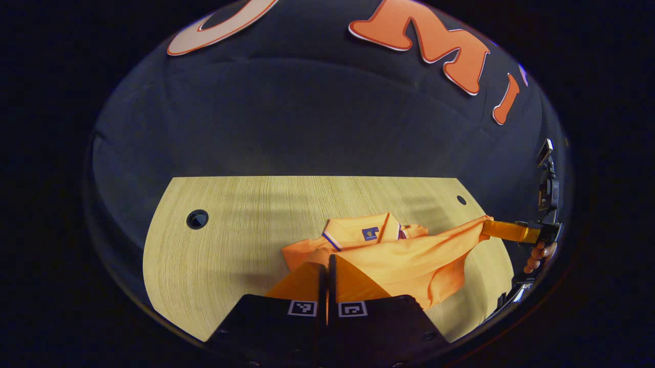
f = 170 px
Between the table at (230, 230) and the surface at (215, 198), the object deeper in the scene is the surface at (215, 198).
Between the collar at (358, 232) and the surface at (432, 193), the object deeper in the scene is the surface at (432, 193).
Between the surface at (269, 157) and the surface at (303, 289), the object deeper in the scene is the surface at (269, 157).
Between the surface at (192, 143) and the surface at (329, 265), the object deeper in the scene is the surface at (192, 143).
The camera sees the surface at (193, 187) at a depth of 336 mm.
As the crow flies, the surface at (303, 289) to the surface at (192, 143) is 408 mm.
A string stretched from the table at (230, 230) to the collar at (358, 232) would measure 263 mm.
